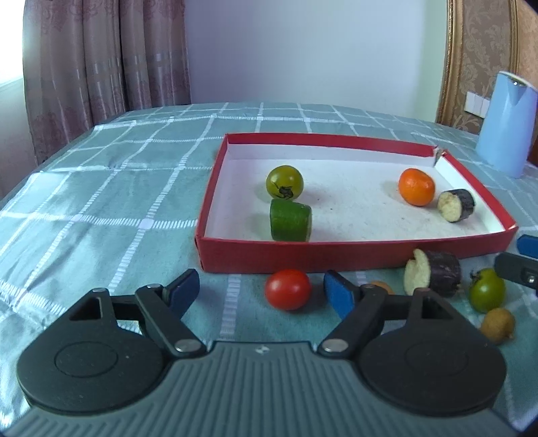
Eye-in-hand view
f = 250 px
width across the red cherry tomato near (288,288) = 3cm
